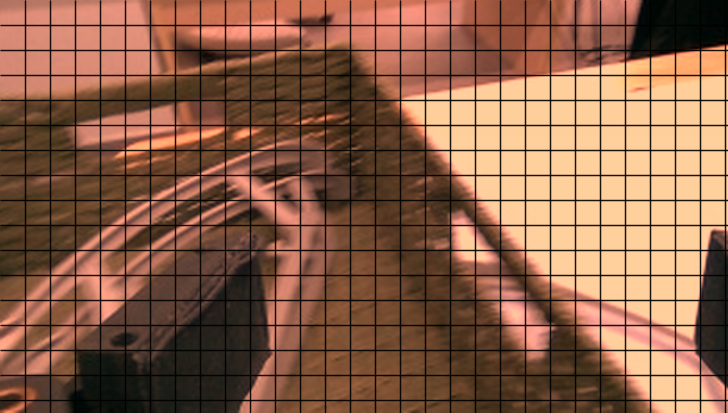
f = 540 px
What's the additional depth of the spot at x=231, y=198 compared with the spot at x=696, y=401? 89 mm
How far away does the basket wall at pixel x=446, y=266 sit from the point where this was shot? 277 mm
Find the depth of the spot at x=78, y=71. 1298 mm
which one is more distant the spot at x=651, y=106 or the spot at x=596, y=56 the spot at x=596, y=56
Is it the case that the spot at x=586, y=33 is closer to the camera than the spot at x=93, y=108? no
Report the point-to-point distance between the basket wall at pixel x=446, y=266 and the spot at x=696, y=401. 159 mm
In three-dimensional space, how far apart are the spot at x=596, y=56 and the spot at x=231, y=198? 1809 mm
